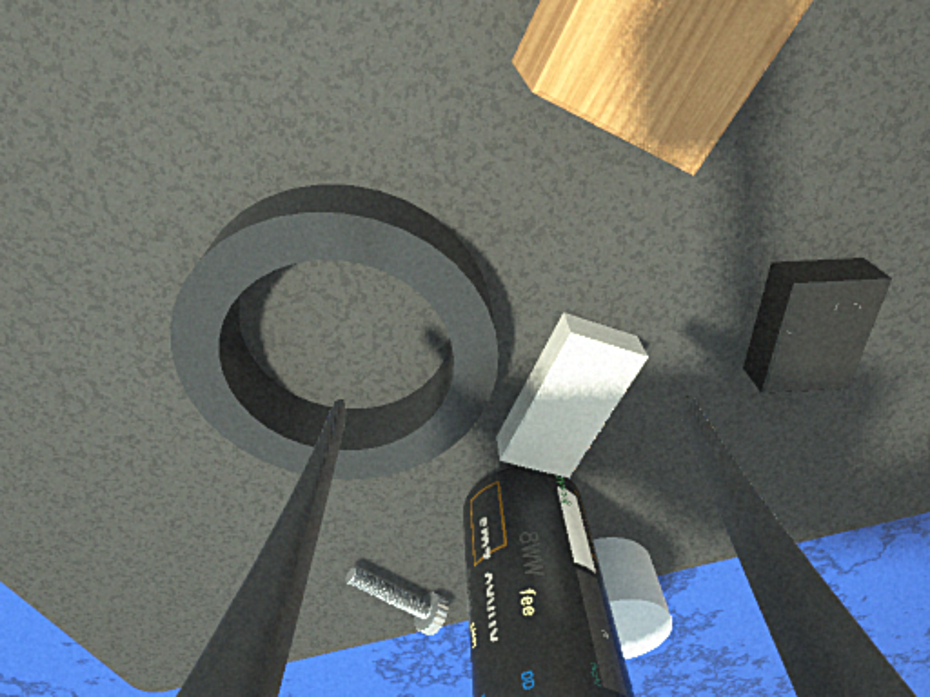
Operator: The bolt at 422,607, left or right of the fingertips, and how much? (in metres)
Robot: 0.034 to the left
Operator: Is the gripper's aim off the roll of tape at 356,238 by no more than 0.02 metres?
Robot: no
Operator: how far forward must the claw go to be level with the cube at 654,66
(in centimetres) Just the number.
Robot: 2.2
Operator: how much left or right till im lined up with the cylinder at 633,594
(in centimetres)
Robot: 6.1 to the right
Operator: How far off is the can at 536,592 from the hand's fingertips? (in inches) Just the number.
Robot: 3.3
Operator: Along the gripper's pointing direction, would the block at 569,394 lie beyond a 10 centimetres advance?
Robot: no
